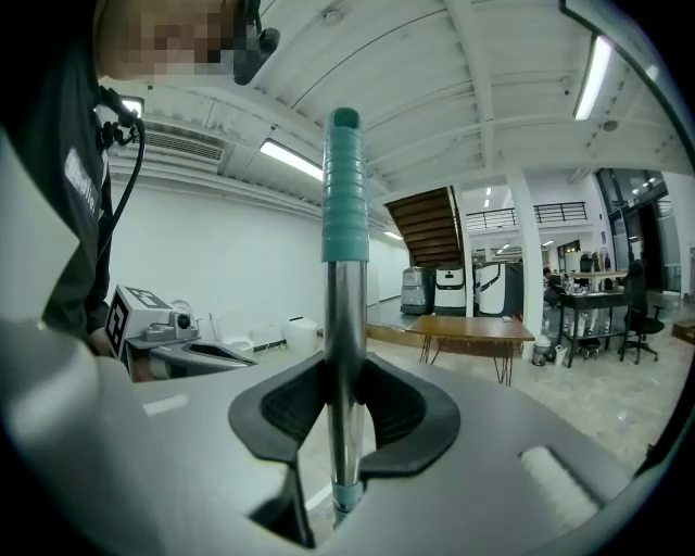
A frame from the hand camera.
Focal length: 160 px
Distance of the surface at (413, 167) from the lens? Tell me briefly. Looks like 2.16 m.
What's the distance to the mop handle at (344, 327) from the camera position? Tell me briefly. Somewhere near 0.08 m.
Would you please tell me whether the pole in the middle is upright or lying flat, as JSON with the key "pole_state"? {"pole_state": "upright"}
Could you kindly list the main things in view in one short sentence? In view are a gripper, a pole with a teal end, a person, a wooden table, a black office chair, a desk, a staircase and ceiling lights.
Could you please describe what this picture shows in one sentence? A fisheye view from a gripper shows its jaws around an upright metal pole with a teal grip, with a person at the left and a large white-walled room behind.
